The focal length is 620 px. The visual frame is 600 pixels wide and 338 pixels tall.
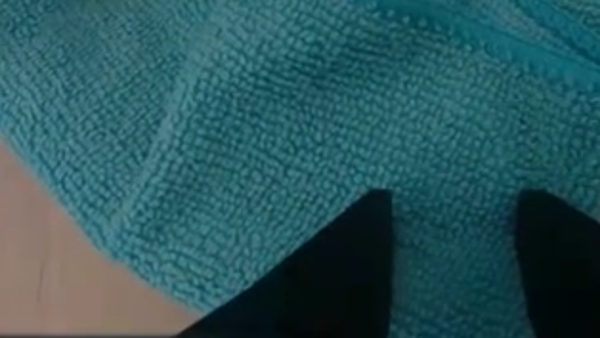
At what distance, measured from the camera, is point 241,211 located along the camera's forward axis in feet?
0.40

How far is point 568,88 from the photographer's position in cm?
10.5

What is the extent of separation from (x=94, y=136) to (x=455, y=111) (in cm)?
7.5

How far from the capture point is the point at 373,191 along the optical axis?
0.10 m

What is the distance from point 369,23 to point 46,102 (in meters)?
0.07

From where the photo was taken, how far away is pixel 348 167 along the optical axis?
11.7 centimetres

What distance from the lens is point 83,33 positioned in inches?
5.71

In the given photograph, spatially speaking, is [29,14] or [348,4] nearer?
[348,4]

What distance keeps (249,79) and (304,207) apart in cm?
2.7

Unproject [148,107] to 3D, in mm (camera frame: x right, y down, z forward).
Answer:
(-31, -13, 135)

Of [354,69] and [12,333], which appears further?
[12,333]

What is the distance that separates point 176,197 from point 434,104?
53 mm

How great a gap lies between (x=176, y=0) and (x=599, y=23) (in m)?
0.09

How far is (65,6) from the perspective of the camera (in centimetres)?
14.8

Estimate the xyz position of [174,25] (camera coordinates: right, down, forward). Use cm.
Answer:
(-2.6, -3.1, 13.7)

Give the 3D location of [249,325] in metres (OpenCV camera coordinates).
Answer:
(-0.005, 0.015, 0.064)

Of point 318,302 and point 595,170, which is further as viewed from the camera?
point 595,170

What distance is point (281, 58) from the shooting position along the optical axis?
11.9 cm

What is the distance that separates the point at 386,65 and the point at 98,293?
79 mm

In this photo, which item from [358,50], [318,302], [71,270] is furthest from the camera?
[71,270]

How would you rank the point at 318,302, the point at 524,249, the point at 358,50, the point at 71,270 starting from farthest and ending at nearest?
the point at 71,270, the point at 358,50, the point at 524,249, the point at 318,302

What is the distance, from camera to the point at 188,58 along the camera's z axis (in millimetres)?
132

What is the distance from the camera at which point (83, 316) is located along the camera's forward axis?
0.14 meters
